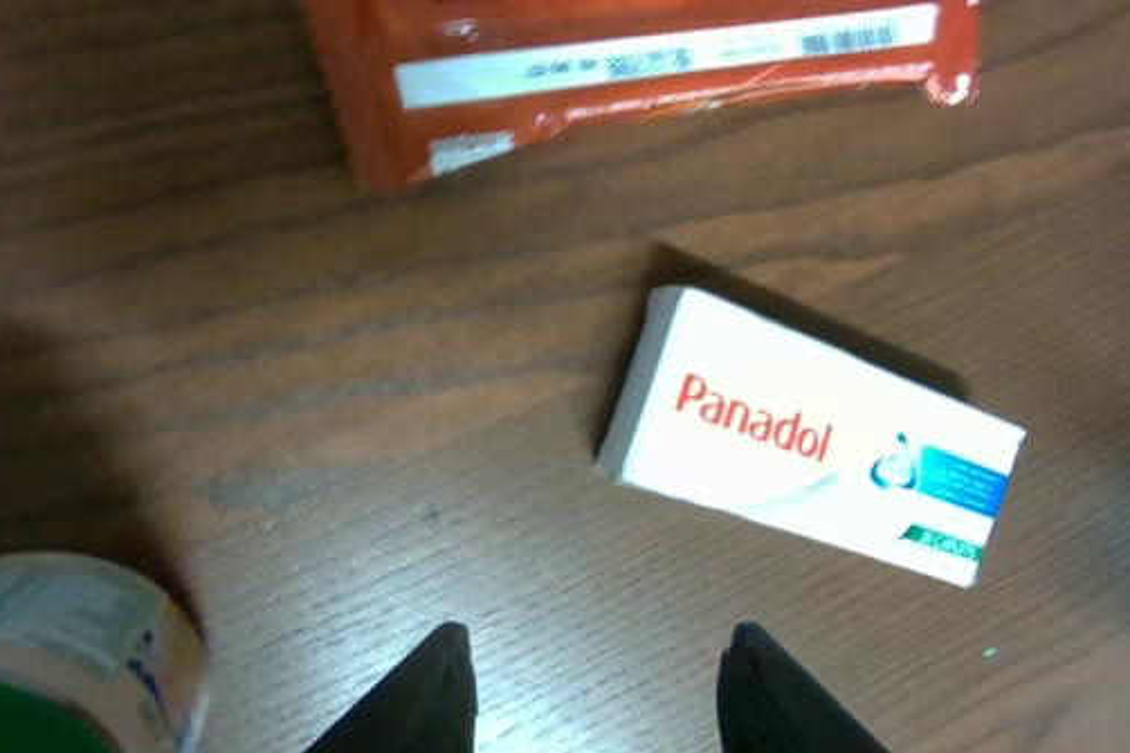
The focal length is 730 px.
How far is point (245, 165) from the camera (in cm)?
16.5
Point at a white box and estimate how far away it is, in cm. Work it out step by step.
Position in the image: (778, 434)
Endpoints: (783, 528), (842, 351)
Span in the image = √((842 - 783)² + (528 - 351)²) = 187 px
True span ≈ 5.0 cm
Depth = focal length · true span / span in the image = 730 · 5.0 / 187 = 19.5 cm
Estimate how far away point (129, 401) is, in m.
0.16
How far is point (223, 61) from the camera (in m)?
0.16
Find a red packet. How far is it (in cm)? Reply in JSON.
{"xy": [463, 77], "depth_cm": 15.8}
